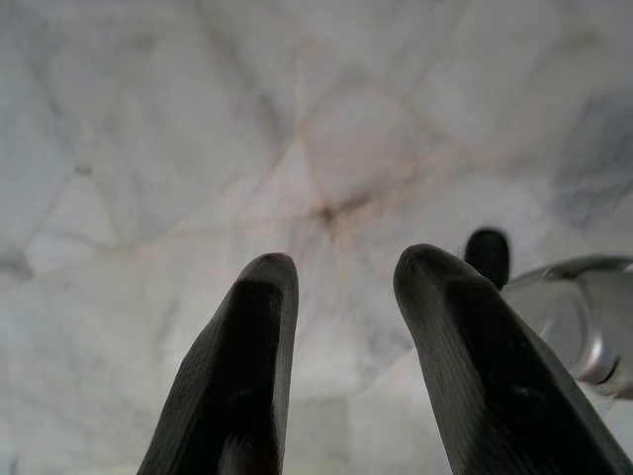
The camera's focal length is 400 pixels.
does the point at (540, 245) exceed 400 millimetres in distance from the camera yep
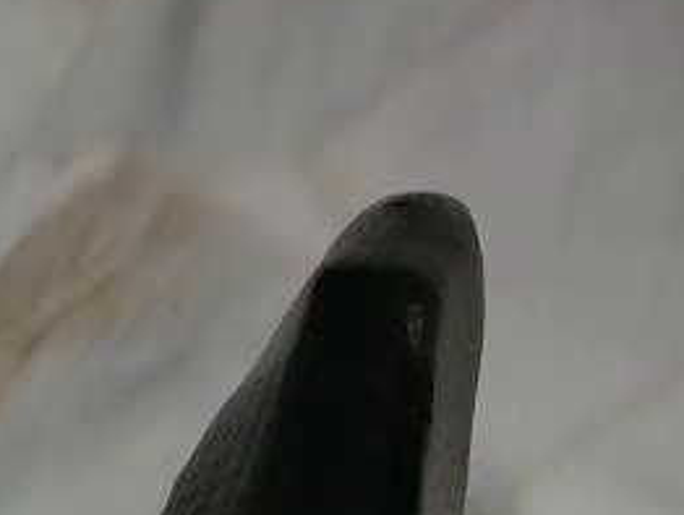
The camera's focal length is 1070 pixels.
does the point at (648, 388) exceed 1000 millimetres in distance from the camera nope
